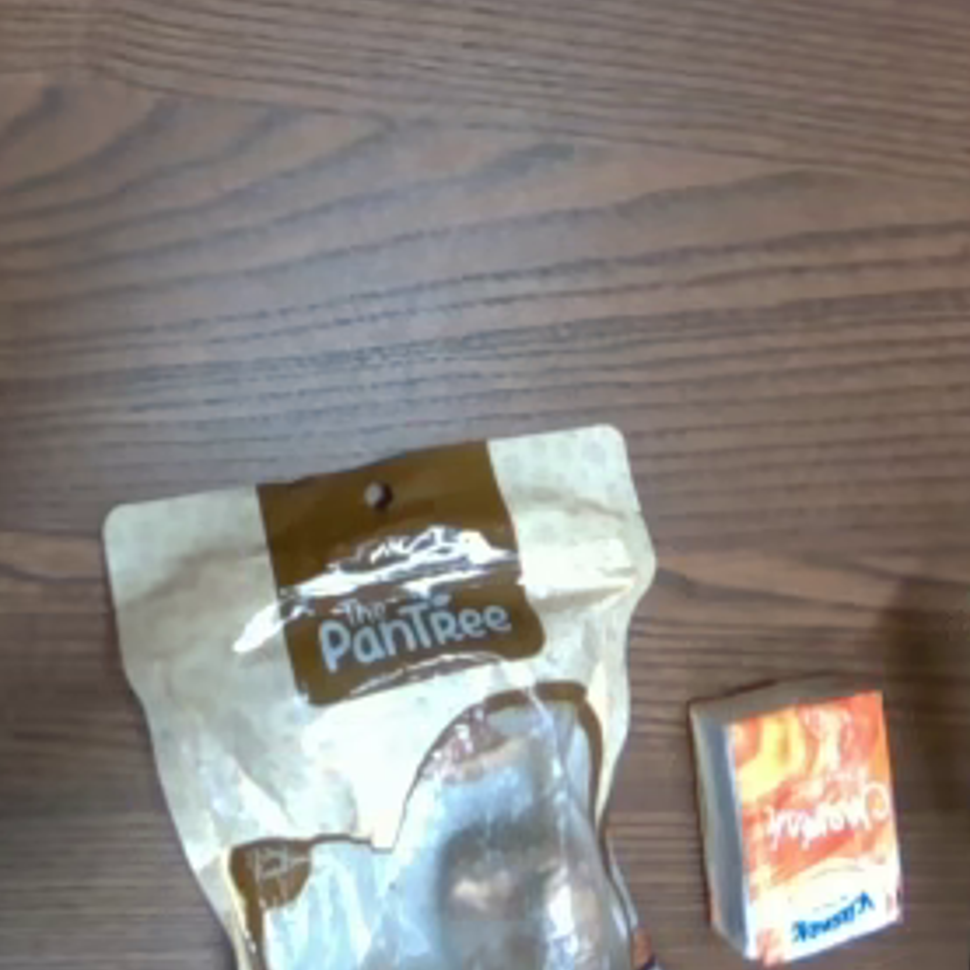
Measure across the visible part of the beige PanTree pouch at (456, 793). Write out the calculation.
Real span ≈ 12.5 cm
Endpoints: (176, 829), (611, 774)
Span in the image = √((611 - 176)² + (829 - 774)²) = 438 px
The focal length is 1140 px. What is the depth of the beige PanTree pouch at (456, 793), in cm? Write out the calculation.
Distance = focal length × real span / span in the image = 1140 × 12.5 / 438 = 32.5 cm
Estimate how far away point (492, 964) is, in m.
0.32
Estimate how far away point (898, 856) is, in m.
0.37
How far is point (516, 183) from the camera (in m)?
0.33
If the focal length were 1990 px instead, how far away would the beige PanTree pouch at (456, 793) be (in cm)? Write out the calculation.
Distance = focal length × real span / span in the image = 1990 × 12.5 / 438 = 56.8 cm
